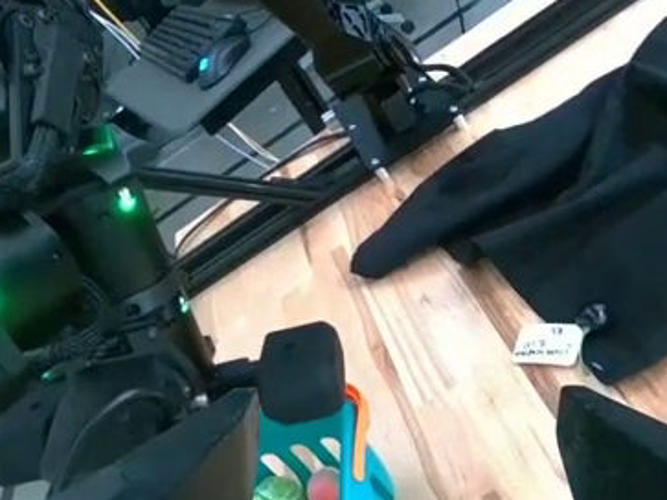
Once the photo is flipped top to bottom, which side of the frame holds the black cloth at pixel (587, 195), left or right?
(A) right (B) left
A

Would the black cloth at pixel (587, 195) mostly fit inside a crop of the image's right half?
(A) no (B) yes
B

